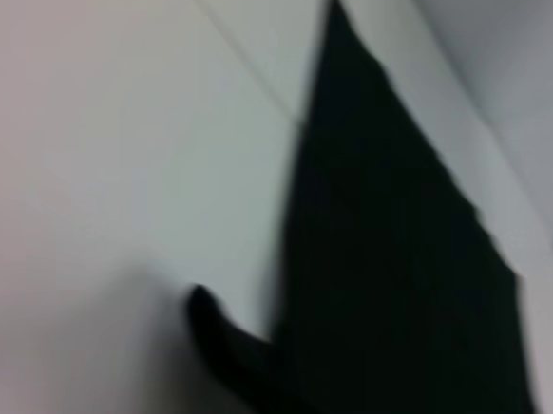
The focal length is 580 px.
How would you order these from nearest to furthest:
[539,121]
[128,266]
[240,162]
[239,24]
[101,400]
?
[101,400], [128,266], [240,162], [239,24], [539,121]

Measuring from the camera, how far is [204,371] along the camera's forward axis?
275mm

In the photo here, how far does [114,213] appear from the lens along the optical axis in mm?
263

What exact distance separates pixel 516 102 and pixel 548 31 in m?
0.138

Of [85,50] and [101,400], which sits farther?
[85,50]

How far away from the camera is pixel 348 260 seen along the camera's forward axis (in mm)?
430

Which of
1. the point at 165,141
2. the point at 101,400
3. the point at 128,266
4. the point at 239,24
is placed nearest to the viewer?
the point at 101,400

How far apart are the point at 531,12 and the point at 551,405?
59.2cm

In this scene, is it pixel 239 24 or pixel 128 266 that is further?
pixel 239 24

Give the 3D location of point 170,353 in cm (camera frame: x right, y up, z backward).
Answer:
(-4.8, -6.7, -26.1)

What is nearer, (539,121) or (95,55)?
(95,55)

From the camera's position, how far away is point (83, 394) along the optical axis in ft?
0.712

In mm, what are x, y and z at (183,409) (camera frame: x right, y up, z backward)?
(-41, -90, -255)

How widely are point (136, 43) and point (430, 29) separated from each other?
750 millimetres

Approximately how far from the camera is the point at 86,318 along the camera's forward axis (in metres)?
0.230

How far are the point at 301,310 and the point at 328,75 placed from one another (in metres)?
0.262

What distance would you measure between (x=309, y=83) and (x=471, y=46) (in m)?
0.581

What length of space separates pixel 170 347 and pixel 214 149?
13.2 centimetres

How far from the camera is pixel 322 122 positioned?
484 mm

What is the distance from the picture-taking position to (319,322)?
0.364 meters

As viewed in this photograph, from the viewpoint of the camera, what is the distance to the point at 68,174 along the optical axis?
0.814 feet

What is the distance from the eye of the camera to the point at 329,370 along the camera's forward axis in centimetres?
35.1

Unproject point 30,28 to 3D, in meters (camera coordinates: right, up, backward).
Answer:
(-0.109, 0.079, -0.259)
